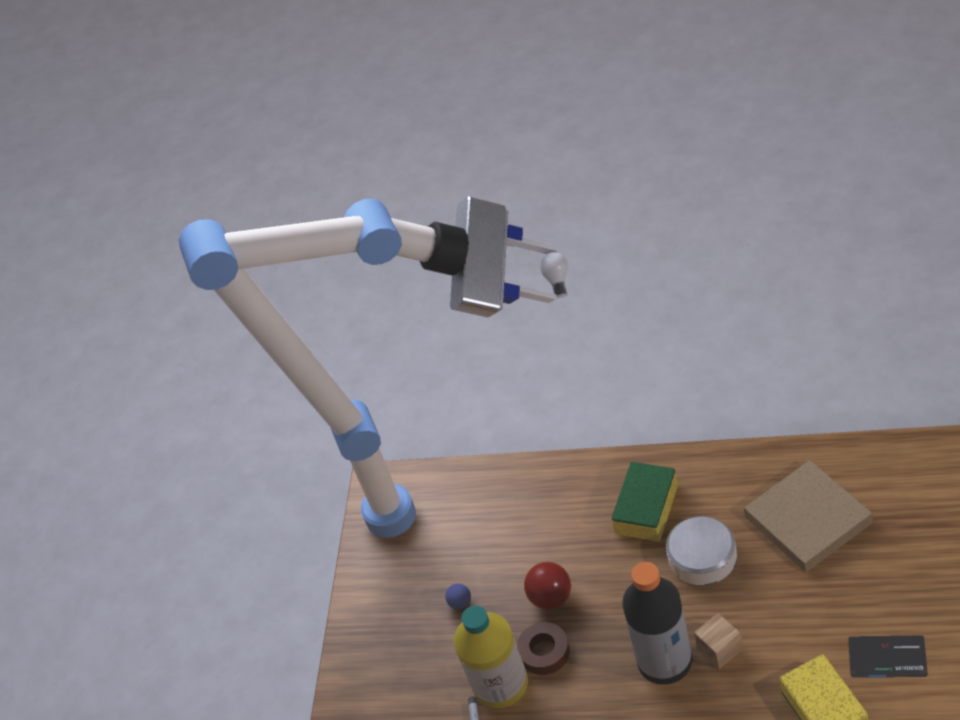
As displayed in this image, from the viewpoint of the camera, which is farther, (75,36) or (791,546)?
(75,36)

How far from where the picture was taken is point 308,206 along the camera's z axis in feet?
12.660

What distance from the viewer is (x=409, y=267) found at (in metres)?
3.635

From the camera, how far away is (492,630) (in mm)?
1746

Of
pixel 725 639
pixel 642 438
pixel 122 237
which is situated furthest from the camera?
pixel 122 237

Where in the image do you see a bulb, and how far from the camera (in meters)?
(555, 272), 1.834 meters

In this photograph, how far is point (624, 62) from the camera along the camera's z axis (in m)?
3.978

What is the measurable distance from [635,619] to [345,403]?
17.22 inches

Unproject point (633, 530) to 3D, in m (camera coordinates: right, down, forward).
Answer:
(0.195, 0.216, 1.931)

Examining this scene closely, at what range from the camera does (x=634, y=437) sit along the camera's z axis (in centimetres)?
316.0

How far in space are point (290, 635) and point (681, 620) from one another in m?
1.437

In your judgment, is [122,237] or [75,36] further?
[75,36]

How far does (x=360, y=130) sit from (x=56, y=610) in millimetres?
1519

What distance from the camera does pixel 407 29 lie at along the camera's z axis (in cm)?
427.4

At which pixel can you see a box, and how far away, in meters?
(808, 515), 1.888 meters

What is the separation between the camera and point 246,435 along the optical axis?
11.112ft

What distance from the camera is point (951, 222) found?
11.065 feet

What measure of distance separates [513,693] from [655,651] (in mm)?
186

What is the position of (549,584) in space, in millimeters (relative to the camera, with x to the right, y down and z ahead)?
(85, 274, 1861)
